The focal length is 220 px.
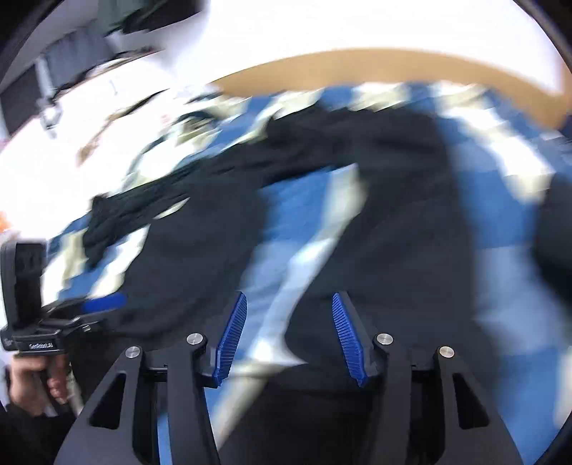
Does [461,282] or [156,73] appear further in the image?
[156,73]

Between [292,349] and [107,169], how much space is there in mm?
787

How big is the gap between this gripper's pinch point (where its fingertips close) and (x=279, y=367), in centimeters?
4.1

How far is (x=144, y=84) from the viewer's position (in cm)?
92.6

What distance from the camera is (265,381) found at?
0.320ft

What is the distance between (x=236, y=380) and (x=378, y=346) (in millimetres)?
79

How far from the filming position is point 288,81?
82.9cm

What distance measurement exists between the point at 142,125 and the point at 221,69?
0.571 meters

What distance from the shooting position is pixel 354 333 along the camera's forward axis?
0.077 meters

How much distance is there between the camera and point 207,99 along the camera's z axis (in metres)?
0.711

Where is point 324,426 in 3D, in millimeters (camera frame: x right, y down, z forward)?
(18, 89, 75)

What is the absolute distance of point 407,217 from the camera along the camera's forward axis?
15.2 cm

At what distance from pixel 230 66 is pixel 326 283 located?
1216mm

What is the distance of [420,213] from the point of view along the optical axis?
152 mm

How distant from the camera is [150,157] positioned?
483mm

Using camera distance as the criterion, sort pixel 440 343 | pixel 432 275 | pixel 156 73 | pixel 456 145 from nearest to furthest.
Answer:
pixel 440 343, pixel 432 275, pixel 456 145, pixel 156 73

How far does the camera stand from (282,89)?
71.5cm

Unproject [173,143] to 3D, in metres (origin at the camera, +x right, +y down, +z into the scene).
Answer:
(-0.305, -0.257, 0.497)

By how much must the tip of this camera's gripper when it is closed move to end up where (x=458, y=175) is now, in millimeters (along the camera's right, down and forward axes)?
(177, -103, 41)

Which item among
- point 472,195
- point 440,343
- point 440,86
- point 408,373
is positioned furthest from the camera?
point 440,86

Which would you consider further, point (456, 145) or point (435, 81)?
point (435, 81)

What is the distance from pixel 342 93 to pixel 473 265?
0.564 metres

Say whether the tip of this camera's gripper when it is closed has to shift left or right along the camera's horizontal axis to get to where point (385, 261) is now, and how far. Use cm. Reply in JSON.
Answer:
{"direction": "right", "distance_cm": 6.3}

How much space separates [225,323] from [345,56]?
39.59 inches

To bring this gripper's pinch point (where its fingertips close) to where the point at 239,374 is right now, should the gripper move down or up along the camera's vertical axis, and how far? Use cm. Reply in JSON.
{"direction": "down", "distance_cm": 3.8}

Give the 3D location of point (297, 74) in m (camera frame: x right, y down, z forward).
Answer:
(0.047, -0.741, 0.791)

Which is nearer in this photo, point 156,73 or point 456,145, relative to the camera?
point 456,145
